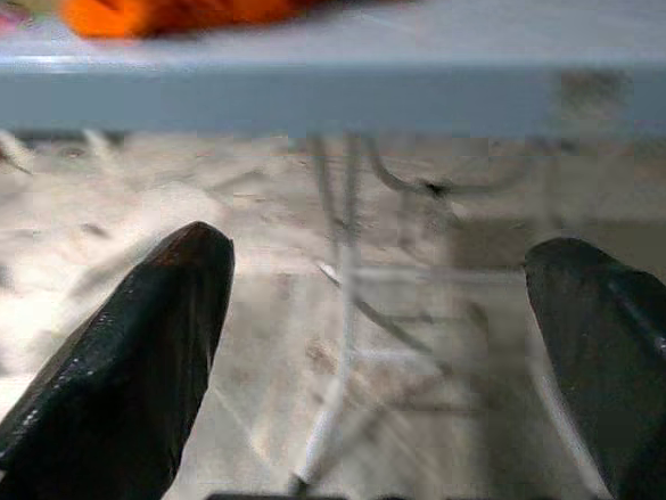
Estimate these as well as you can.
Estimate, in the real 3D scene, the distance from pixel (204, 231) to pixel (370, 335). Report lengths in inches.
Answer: 38.3 inches
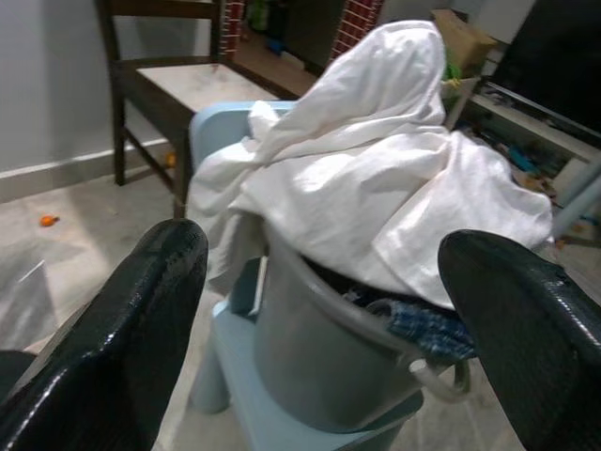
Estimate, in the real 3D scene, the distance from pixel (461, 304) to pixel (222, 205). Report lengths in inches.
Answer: 15.1 inches
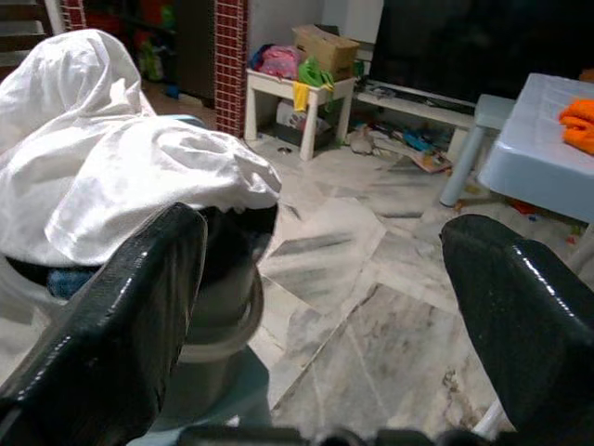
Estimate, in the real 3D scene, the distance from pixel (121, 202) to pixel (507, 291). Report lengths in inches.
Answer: 13.4 inches
